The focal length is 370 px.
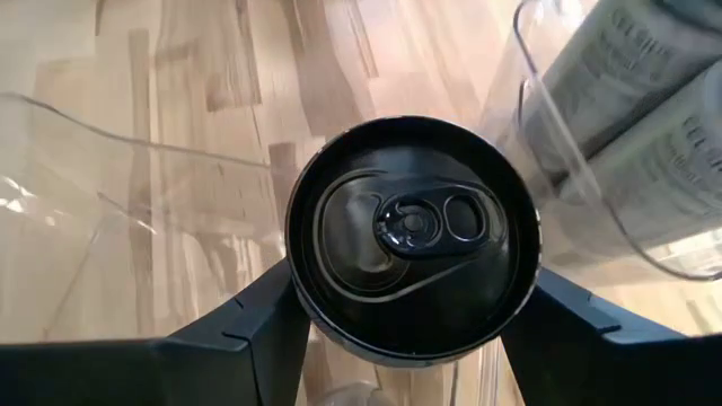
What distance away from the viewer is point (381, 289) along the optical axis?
0.247 ft

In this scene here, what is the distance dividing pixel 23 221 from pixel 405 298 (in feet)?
1.01

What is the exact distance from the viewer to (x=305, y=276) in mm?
78

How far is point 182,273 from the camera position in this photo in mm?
246

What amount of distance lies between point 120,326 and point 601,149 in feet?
1.00

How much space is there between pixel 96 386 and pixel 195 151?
0.890 feet

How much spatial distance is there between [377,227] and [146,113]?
0.29 m

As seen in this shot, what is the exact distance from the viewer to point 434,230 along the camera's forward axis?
78 mm

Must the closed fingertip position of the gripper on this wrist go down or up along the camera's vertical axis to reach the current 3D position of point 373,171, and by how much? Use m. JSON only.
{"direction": "up", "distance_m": 0.026}

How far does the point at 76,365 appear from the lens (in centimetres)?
3.5

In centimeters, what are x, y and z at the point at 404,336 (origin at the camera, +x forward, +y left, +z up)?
(7.2, -0.7, -2.6)

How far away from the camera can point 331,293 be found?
2.98 inches

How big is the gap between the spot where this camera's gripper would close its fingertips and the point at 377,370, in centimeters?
14.9

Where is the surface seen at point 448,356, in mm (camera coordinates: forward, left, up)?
(69, -15, -29)

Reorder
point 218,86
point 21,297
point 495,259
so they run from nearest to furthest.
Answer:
point 495,259 < point 21,297 < point 218,86

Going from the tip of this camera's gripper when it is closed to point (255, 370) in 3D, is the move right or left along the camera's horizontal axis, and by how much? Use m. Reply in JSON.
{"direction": "left", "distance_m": 0.030}

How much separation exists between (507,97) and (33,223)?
1.224ft

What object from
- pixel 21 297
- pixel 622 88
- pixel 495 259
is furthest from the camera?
pixel 21 297

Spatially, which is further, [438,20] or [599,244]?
[438,20]

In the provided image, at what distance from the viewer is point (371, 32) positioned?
33.1cm

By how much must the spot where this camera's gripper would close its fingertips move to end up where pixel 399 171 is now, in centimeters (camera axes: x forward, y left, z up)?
(-2.5, 0.3, 2.6)

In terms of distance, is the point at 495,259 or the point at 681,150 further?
the point at 681,150

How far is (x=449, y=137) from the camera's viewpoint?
8.5cm

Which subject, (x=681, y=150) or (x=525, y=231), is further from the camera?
(x=681, y=150)

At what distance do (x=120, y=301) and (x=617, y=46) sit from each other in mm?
308

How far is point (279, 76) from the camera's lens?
30.8 cm

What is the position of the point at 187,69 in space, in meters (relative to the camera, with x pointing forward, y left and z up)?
(0.306, 0.152, 0.113)
